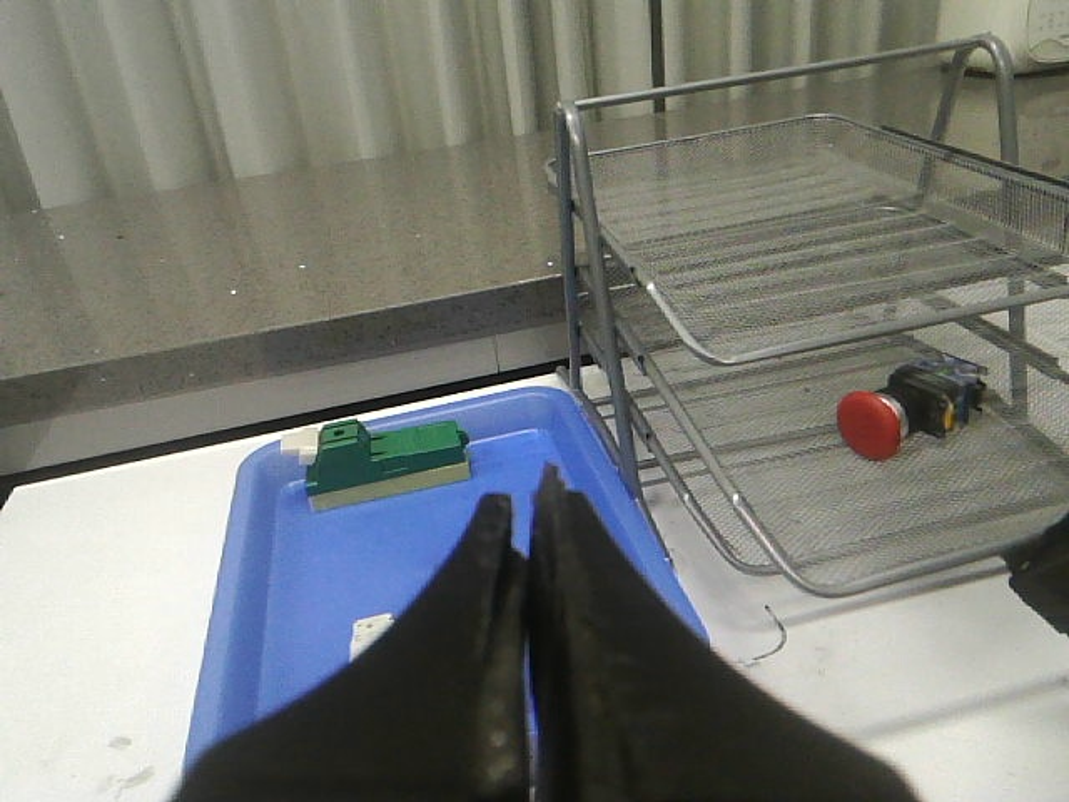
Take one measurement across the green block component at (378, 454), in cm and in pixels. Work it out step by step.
Actual size: about 11.8 cm
Edges: (307, 469), (468, 437)
Size in the image = sqrt((468 - 307)^2 + (469 - 437)^2) = 164 px
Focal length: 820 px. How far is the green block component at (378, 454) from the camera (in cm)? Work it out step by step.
Depth = focal length * actual size / size in the image = 820 * 11.8 / 164 = 59.0 cm
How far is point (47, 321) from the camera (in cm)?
75.4
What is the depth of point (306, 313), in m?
0.70
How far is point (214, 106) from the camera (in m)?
1.15
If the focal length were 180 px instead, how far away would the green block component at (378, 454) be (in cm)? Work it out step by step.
Depth = focal length * actual size / size in the image = 180 * 11.8 / 164 = 13.0 cm
